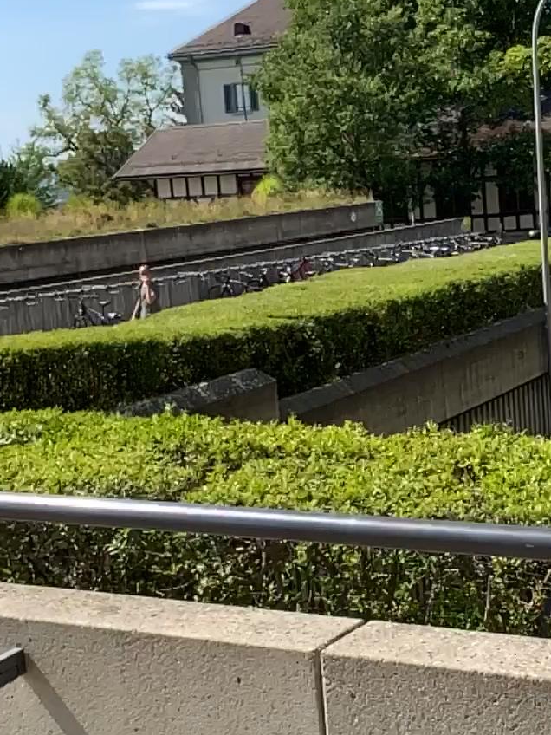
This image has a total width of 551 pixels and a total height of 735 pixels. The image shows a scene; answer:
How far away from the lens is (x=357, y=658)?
233 centimetres

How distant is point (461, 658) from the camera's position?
2225mm

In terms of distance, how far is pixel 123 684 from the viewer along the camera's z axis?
2.59m

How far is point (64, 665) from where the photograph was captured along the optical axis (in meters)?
2.66
